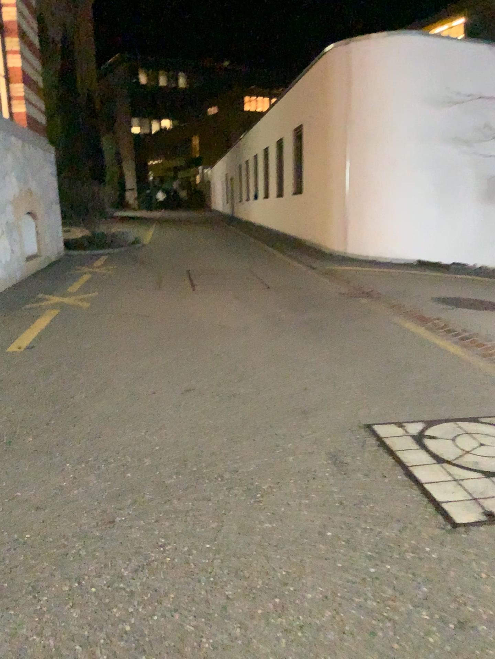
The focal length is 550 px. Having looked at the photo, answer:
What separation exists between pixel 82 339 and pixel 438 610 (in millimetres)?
3839

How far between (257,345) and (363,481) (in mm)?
2278

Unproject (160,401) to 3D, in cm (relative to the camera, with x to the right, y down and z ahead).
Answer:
(-59, 54, 373)

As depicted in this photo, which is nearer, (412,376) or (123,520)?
(123,520)

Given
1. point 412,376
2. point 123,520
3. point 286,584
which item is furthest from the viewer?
point 412,376

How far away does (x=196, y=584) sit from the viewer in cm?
201

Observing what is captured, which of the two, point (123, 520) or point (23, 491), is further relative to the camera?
point (23, 491)

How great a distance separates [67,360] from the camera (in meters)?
4.52

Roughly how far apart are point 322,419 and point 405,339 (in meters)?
1.80

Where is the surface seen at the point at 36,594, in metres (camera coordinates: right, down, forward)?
(-0.75, 0.97, 1.95)

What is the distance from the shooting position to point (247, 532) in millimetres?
2305

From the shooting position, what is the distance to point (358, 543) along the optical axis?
7.35ft

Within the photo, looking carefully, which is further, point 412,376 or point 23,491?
point 412,376

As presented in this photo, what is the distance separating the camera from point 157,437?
10.5 feet

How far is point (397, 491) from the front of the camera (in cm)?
261

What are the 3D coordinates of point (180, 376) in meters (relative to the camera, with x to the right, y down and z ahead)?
(-0.51, 0.41, 4.22)

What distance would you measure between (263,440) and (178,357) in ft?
5.26

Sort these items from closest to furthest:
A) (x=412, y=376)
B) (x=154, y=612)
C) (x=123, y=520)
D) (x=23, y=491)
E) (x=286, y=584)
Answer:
(x=154, y=612)
(x=286, y=584)
(x=123, y=520)
(x=23, y=491)
(x=412, y=376)

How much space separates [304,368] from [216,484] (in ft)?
6.09

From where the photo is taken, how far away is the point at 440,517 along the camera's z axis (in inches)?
94.7

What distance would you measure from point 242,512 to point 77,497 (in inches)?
31.0

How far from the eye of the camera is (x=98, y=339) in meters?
4.95

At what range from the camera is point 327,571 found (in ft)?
6.82
